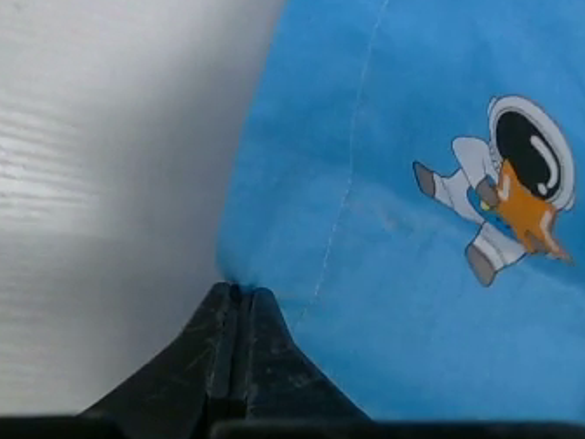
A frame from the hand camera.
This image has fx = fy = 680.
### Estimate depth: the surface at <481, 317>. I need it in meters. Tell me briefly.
Somewhere near 0.201 m.

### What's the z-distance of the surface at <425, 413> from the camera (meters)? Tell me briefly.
About 0.197 m from the camera.

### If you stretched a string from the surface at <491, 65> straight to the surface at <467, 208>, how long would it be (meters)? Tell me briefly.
I get 0.043 m.

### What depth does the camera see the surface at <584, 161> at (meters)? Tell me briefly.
Maybe 0.212 m.

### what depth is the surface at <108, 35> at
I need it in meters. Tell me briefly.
0.188 m or so.

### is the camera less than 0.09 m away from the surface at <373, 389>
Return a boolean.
False

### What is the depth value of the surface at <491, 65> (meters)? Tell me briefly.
Looks like 0.202 m.

